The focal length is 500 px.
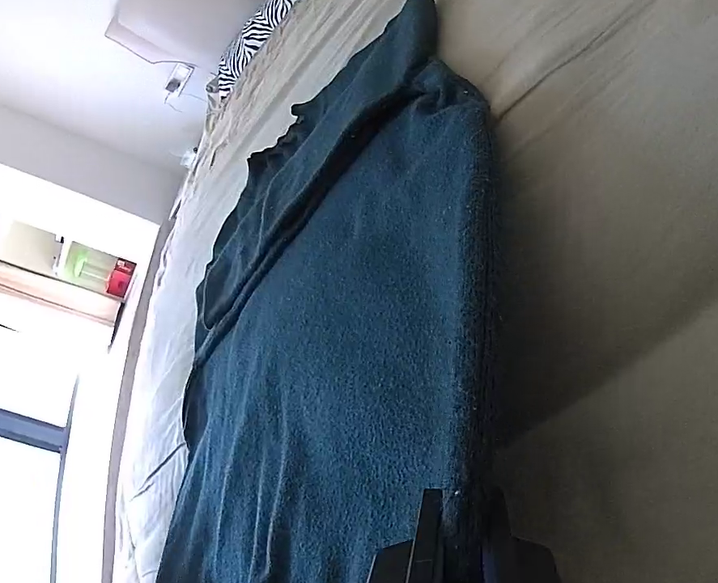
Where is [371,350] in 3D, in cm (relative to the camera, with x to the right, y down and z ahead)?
(0.6, 3.2, 27.1)

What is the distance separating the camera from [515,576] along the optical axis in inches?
3.16

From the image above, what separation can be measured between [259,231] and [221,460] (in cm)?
23.7

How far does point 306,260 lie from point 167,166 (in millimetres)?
2411

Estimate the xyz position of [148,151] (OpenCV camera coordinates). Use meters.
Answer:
(-1.140, -0.767, 2.428)

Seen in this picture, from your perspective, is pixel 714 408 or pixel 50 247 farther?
pixel 50 247

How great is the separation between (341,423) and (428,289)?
88 millimetres

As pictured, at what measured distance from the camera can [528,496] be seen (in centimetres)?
16.0

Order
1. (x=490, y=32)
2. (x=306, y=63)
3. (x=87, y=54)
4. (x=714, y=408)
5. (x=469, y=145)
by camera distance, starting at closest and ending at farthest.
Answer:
(x=714, y=408) → (x=469, y=145) → (x=490, y=32) → (x=306, y=63) → (x=87, y=54)

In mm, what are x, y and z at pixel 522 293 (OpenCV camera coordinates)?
(68, 0, 201)

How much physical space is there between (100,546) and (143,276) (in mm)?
1181

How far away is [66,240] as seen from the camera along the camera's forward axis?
248.1 centimetres

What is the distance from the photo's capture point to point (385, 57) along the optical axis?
1.380 feet

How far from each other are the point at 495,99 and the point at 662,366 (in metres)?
0.197

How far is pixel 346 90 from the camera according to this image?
0.472 meters

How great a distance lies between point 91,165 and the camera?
89.24 inches

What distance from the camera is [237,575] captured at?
0.317 m

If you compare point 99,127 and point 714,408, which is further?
point 99,127

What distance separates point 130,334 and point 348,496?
6.261ft

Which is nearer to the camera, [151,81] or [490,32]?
[490,32]

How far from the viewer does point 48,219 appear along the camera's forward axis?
7.350 feet

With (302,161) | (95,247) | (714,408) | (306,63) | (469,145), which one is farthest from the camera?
(95,247)

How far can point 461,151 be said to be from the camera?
0.842ft
